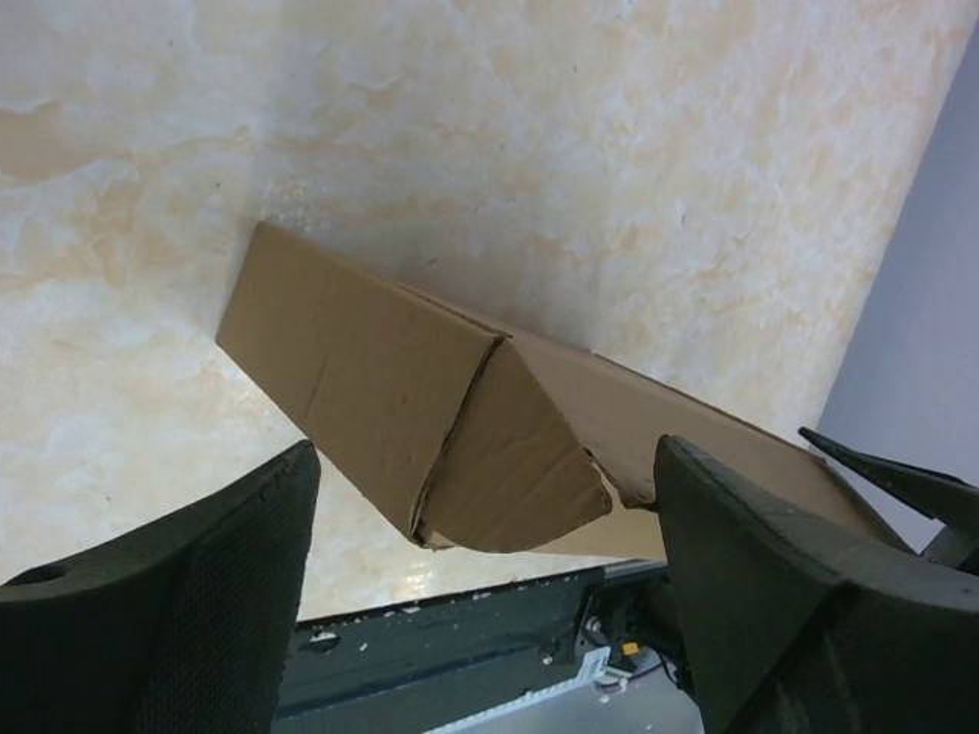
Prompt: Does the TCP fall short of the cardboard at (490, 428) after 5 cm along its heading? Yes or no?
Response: No.

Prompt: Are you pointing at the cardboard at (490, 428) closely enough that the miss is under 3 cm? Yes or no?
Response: Yes.

